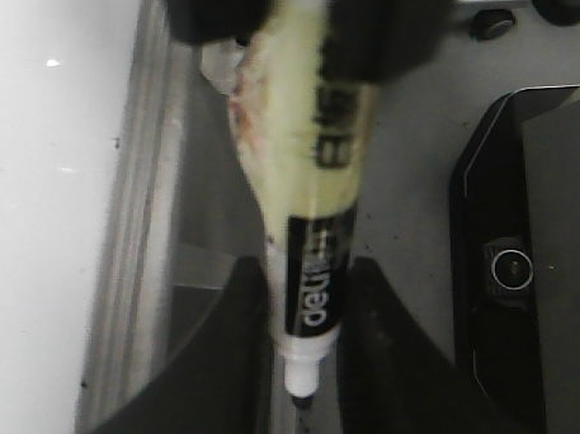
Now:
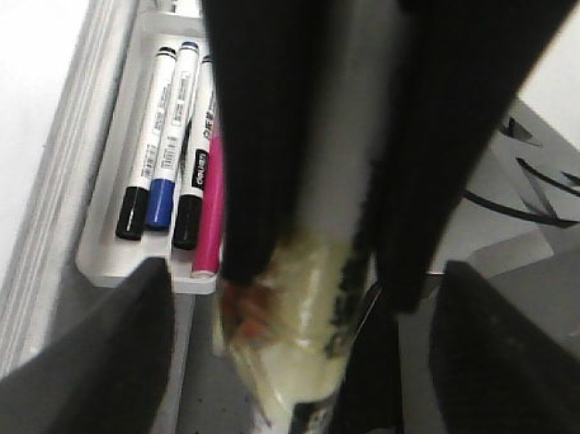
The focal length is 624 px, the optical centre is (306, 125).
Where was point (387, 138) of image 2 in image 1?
moved
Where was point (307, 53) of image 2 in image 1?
moved
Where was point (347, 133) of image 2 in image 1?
moved
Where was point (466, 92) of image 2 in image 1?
moved
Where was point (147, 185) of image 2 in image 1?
out of view
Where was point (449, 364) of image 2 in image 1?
moved
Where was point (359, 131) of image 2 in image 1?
moved
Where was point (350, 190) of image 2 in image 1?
moved
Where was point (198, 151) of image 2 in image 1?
out of view
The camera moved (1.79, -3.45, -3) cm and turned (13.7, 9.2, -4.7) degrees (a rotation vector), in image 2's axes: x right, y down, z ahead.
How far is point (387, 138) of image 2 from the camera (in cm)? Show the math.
In image 1: it moved, so can't triangulate
Estimated depth ≈ 8.5 cm
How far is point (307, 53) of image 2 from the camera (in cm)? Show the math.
In image 1: it moved, so can't triangulate
Estimated depth ≈ 7.8 cm
